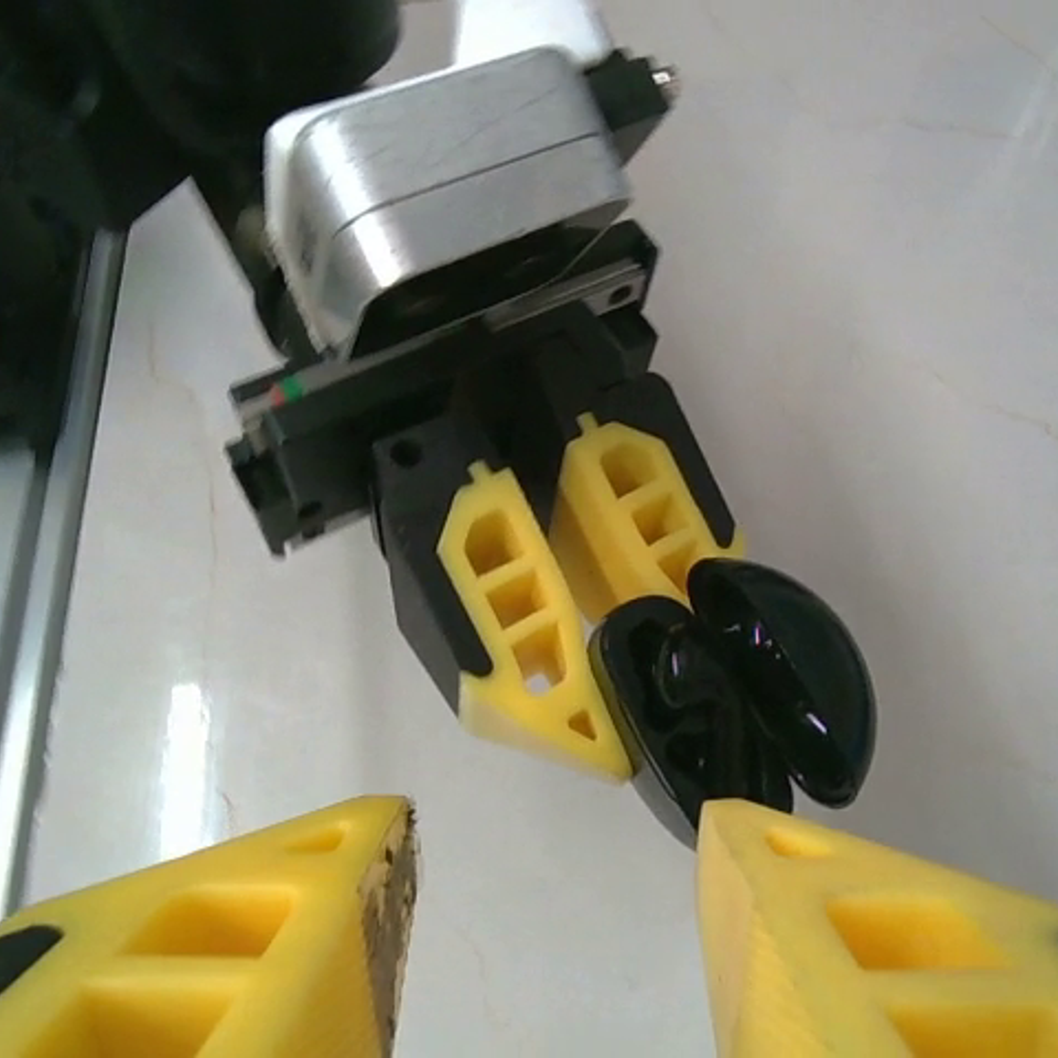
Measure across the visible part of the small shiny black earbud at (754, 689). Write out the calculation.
True size ≈ 4.3 cm
Edge pixels: (625, 737), (859, 652)
Size in pixels = √((859 − 625)² + (737 − 652)²) = 249 px
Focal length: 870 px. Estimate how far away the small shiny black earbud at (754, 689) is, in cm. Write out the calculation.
Depth = focal length × true size / size in pixels = 870 × 4.3 / 249 = 15.0 cm
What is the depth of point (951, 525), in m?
0.343
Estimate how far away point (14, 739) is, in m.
0.305
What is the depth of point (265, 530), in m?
0.188
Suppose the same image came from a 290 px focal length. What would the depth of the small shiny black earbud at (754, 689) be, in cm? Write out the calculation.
Depth = focal length × true size / size in pixels = 290 × 4.3 / 249 = 5.0 cm
